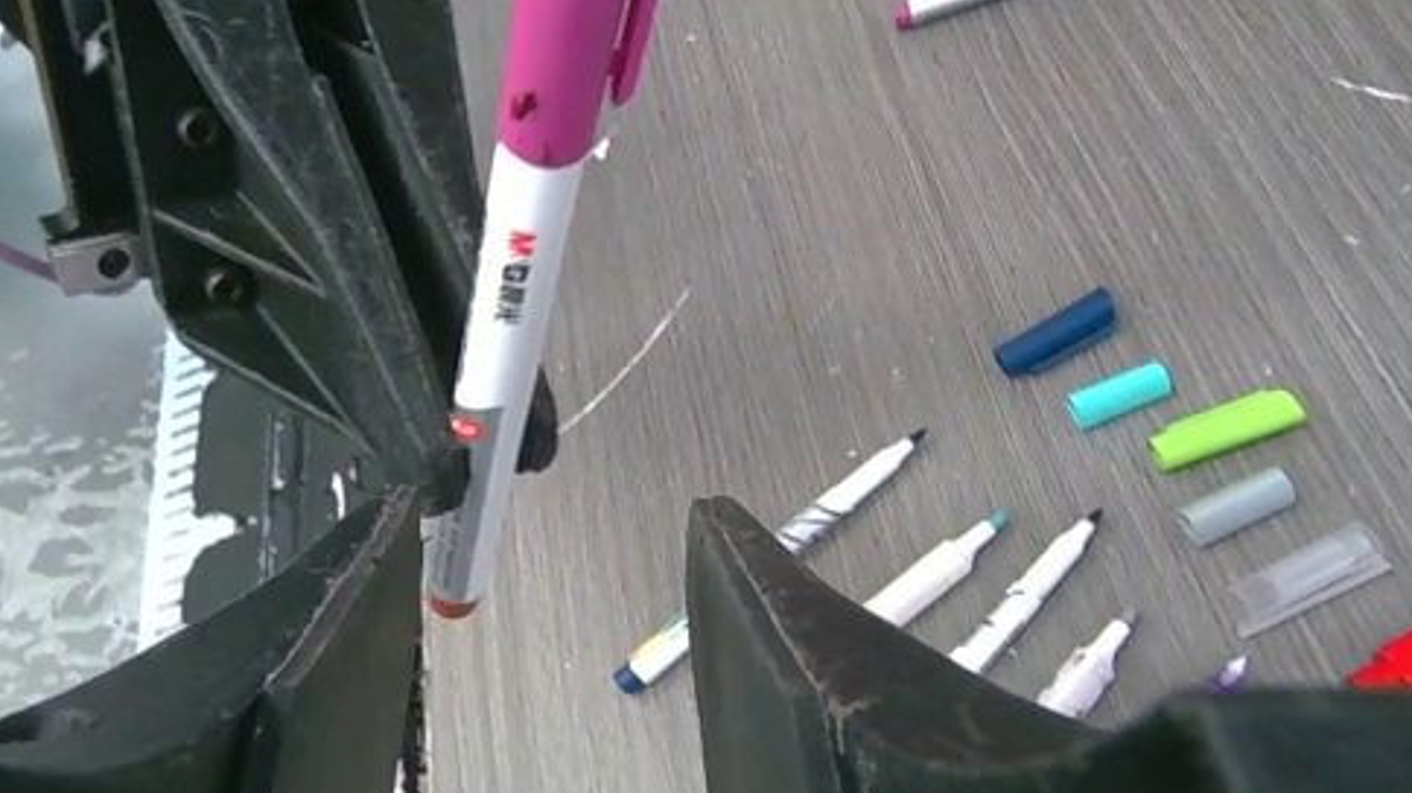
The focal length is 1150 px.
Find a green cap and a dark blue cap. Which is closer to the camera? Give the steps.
Green cap: at (1267, 412), depth ~ 34.1 cm
Dark blue cap: at (1086, 322), depth ~ 37.8 cm
Comparison: 34.1 < 37.8
Answer: green cap
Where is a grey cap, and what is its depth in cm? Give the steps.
Position in the image: (1229, 511)
Endpoints: (1188, 530), (1290, 481)
Size in pixels = sqrt((1290 - 1188)**2 + (530 - 481)**2) = 113 px
True size ~ 3.2 cm
Depth = focal length * true size / size in pixels = 1150 * 3.2 / 113 = 32.6 cm
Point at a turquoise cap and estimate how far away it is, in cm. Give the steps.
Position in the image: (1145, 383)
Endpoints: (1071, 414), (1168, 375)
Size in pixels = sqrt((1168 - 1071)**2 + (414 - 375)**2) = 105 px
True size ~ 3.2 cm
Depth = focal length * true size / size in pixels = 1150 * 3.2 / 105 = 35.0 cm
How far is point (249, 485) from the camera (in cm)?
50.8
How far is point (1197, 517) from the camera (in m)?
0.335
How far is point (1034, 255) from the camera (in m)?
0.409
